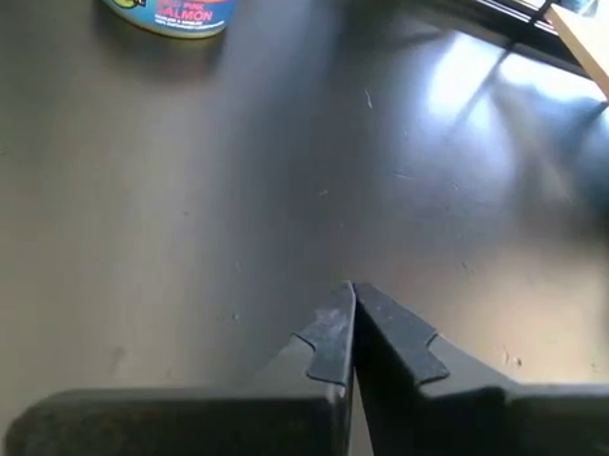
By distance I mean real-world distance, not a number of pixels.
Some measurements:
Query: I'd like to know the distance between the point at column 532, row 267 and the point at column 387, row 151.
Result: The distance is about 10.8 cm.
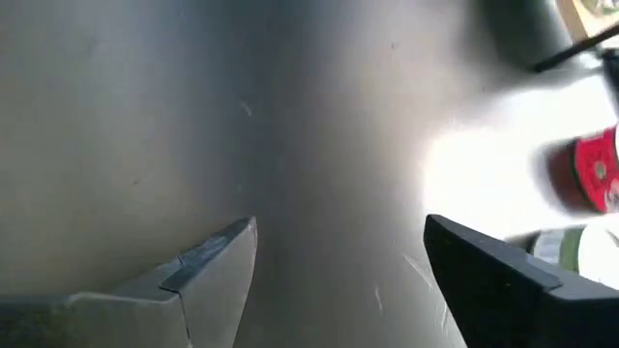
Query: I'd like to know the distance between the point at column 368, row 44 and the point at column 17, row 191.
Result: The distance is about 19.4 cm.
